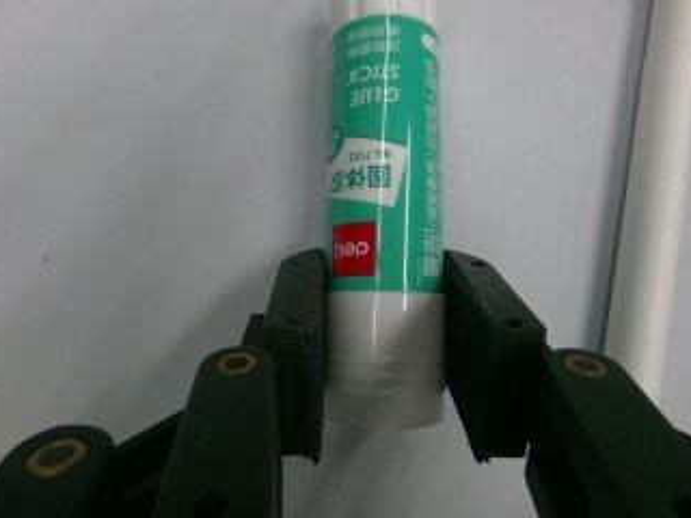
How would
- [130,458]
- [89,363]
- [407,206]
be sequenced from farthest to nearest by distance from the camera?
1. [89,363]
2. [407,206]
3. [130,458]

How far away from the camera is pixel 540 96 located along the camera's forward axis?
0.421ft

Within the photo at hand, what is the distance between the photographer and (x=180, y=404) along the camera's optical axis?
0.365 ft

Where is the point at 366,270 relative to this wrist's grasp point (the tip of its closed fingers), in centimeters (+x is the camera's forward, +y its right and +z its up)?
(-3.2, -0.5, 0.5)

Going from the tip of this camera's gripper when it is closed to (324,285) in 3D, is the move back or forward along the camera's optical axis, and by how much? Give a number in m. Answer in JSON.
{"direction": "back", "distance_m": 0.026}

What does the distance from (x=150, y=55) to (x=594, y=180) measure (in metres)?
0.12

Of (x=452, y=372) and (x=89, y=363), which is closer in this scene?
(x=452, y=372)

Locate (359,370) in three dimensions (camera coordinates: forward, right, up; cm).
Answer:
(8.0, 0.2, -1.9)

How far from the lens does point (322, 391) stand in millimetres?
80

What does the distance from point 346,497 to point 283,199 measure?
0.07m

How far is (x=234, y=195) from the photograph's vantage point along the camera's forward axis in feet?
0.38

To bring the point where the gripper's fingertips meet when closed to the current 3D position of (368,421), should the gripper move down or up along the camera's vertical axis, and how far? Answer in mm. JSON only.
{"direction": "down", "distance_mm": 20}

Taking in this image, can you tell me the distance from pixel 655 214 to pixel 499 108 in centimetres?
4.7

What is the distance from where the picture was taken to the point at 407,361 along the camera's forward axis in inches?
3.18

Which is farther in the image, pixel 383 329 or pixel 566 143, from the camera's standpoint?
pixel 566 143

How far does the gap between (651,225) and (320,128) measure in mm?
86

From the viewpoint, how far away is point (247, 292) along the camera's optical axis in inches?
4.53

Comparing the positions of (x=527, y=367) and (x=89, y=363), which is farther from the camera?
(x=89, y=363)

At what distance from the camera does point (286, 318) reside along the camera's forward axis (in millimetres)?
72

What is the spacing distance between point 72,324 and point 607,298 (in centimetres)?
13.5

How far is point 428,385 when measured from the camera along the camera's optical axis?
0.270 ft

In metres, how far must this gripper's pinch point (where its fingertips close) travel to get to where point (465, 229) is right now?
0.03

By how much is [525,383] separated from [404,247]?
0.03m

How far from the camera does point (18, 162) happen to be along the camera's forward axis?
0.11 m

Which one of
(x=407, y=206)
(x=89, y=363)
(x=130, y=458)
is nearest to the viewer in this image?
(x=130, y=458)

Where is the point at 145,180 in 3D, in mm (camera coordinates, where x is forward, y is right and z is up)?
(115, -49, 19)

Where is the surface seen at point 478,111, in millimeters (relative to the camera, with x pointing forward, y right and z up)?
(126, 36, 40)
